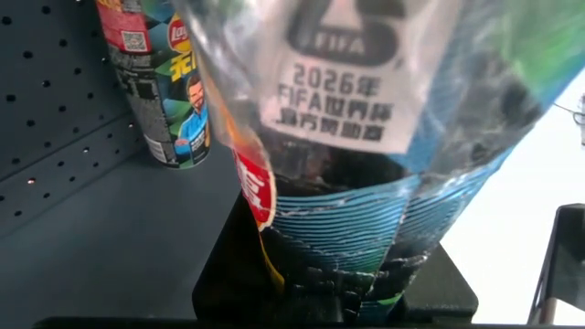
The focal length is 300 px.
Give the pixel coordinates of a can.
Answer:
(161,82)

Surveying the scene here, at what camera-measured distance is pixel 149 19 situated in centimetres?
21.1

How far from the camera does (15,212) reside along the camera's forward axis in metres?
0.278

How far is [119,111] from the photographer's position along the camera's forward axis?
0.313m
